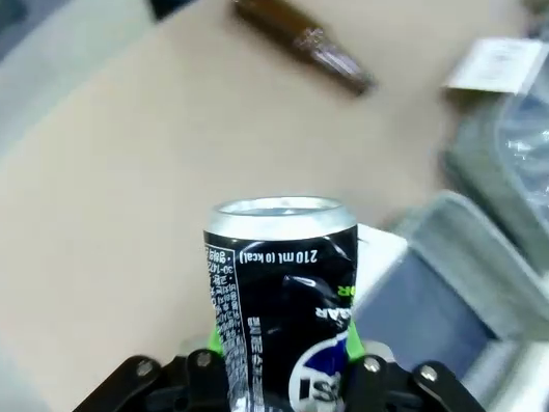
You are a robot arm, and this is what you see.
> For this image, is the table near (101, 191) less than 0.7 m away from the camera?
Yes.
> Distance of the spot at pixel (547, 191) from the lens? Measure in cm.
Around 40.5 cm.
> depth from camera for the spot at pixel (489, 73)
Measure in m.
Around 0.385 m.
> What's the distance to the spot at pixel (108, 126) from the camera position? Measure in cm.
Around 38.3 cm.
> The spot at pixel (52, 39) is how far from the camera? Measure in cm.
Around 136.6 cm.
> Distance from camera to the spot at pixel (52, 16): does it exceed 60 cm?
Yes.
